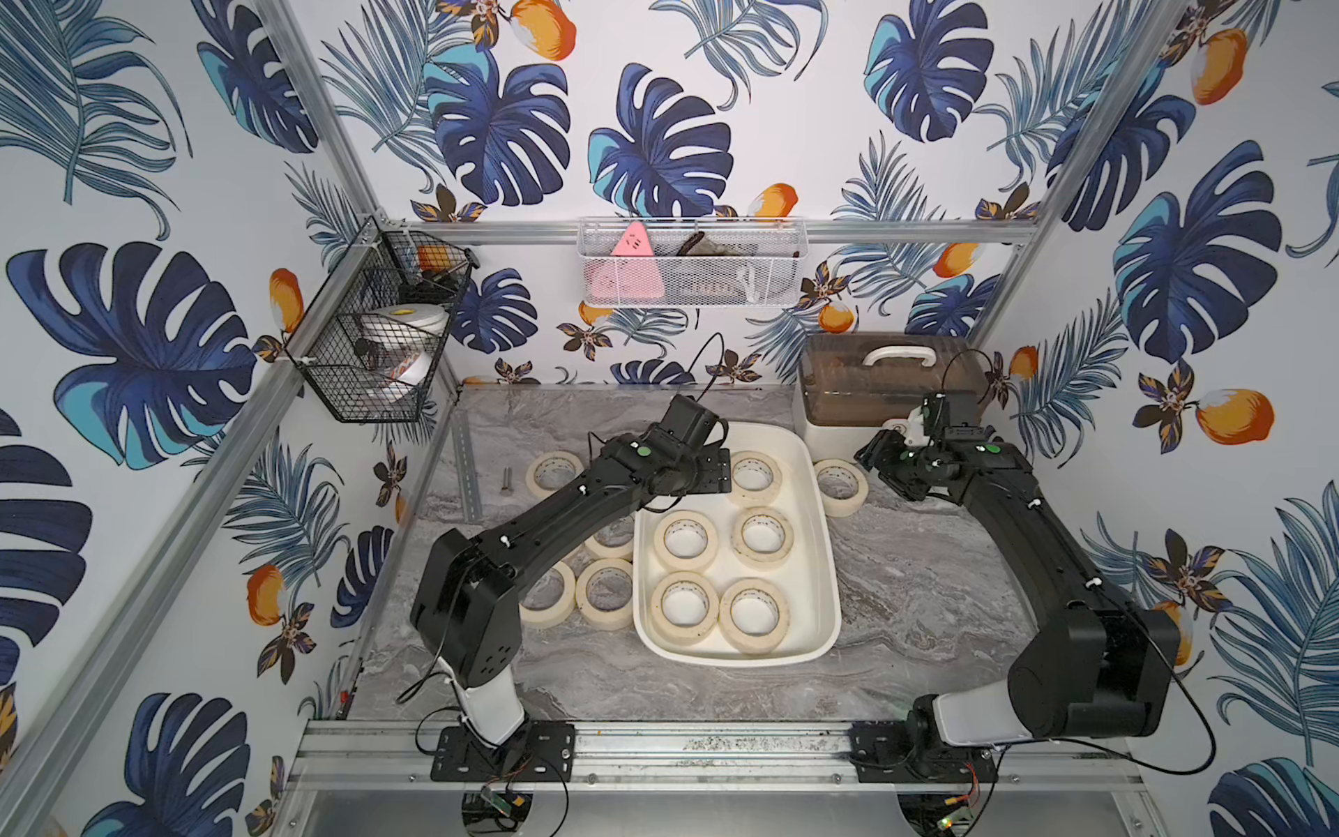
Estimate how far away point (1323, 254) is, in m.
0.538
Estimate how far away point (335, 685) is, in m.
0.857
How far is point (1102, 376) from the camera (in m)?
0.820
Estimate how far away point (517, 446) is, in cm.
112.7
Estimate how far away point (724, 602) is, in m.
0.871
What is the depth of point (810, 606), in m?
0.894
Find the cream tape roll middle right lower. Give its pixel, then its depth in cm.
(762, 538), 97.5 cm
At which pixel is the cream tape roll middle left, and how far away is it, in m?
(685, 540), 0.973 m
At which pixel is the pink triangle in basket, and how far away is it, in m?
(632, 273), 0.899 m
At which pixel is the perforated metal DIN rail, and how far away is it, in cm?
(461, 423), 117.7 cm
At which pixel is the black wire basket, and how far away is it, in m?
(369, 340), 0.825 m
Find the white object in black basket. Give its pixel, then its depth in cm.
(396, 356), 84.6 cm
